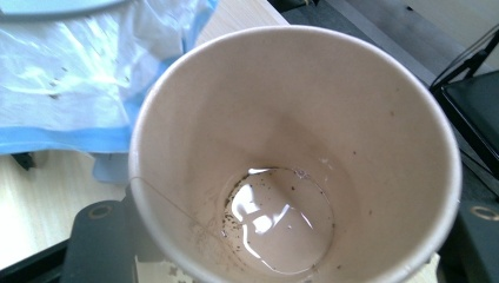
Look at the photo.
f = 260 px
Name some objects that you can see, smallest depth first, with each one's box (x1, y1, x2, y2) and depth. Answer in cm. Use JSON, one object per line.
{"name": "clear blue plastic bag", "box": [0, 0, 218, 154], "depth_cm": 14.9}
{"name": "black chair", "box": [430, 25, 499, 179], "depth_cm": 79.2}

